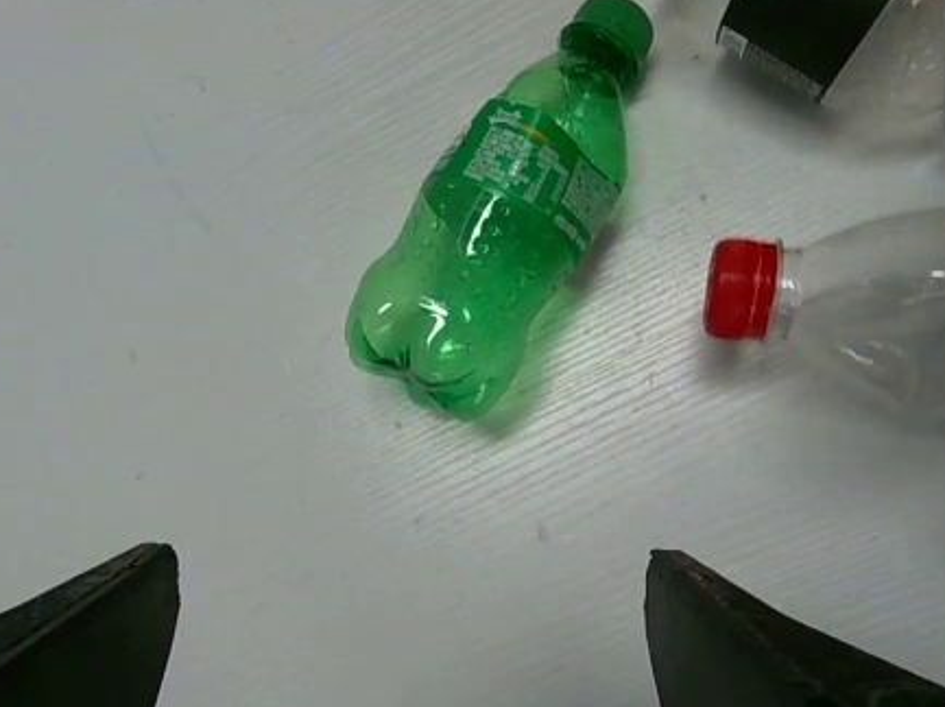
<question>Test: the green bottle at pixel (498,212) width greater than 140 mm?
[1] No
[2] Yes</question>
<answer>1</answer>
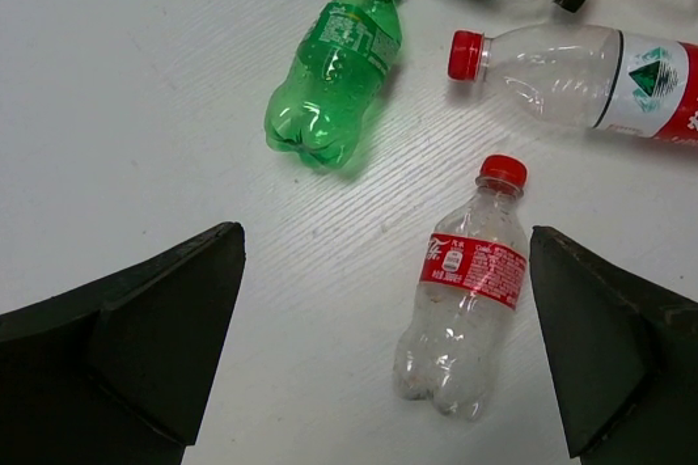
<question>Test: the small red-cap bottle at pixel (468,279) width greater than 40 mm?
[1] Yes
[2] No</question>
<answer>1</answer>
